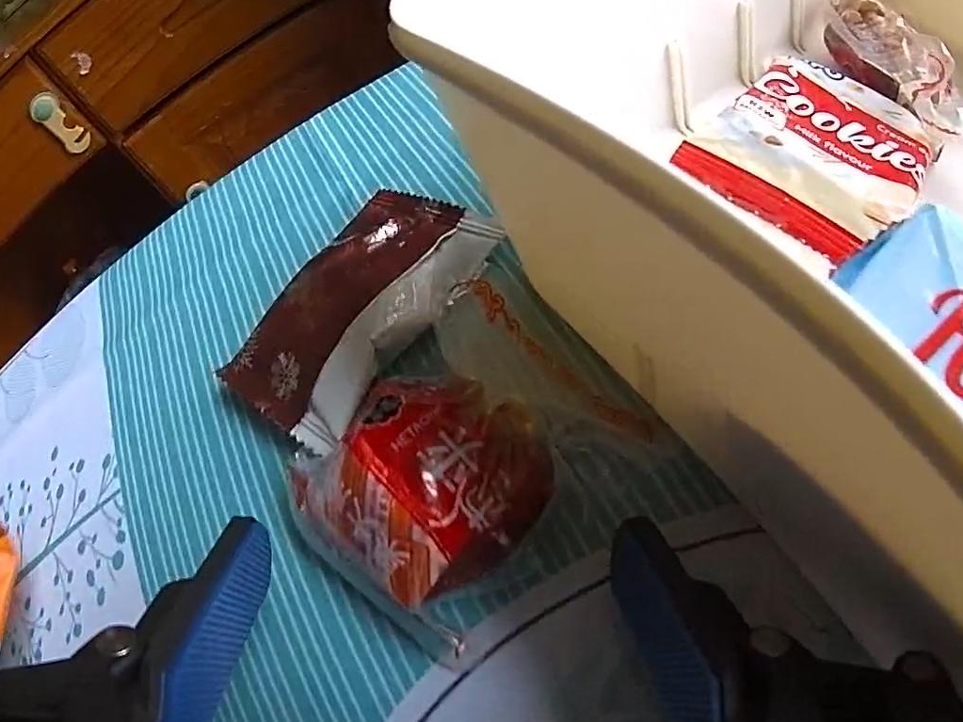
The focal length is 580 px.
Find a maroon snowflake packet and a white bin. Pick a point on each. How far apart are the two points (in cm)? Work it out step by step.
Maroon snowflake packet: at (378, 286), depth ≈ 15.8 cm
White bin: at (540, 26), depth ≈ 11.3 cm
Gap across the image ≈ 6.8 cm
Depth gap = 15.8 − 11.3 = 4.5 cm
Distance = √(gap across the image² + depth gap²) = √(6.8² + 4.5²) = 8.2 cm
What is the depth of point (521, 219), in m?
0.114
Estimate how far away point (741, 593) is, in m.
0.109
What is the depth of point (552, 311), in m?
0.153
